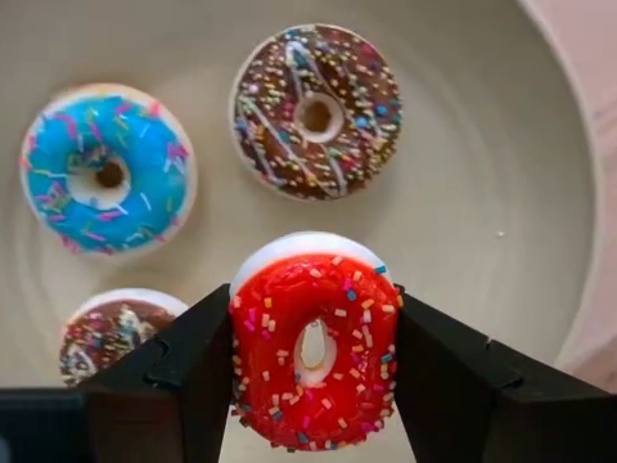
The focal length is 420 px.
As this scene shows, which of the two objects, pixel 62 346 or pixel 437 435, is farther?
pixel 62 346

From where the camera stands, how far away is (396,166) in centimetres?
13.6

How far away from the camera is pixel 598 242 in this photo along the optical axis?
0.131 metres

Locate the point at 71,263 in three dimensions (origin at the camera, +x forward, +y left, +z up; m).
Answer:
(0.123, 0.073, -0.010)

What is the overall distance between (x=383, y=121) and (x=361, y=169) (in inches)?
0.55

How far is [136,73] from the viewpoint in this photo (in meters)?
0.113

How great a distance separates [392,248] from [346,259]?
0.192ft

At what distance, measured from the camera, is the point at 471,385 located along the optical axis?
6.5 cm

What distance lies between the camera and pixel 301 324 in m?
0.085

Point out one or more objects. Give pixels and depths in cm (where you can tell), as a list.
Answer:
- tan plate (505, 220): 14.4 cm
- brown donut (315, 112): 11.8 cm
- blue donut (107, 170): 11.4 cm
- red donut (311, 346)

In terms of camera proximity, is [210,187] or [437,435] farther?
[210,187]

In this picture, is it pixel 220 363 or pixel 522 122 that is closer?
pixel 220 363

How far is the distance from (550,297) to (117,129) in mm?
140

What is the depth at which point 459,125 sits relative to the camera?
134mm

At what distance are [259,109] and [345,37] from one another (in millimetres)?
30

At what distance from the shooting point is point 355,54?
0.111m

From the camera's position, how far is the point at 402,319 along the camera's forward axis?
0.088 m

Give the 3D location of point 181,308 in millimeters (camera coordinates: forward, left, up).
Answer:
(120, 38, -23)
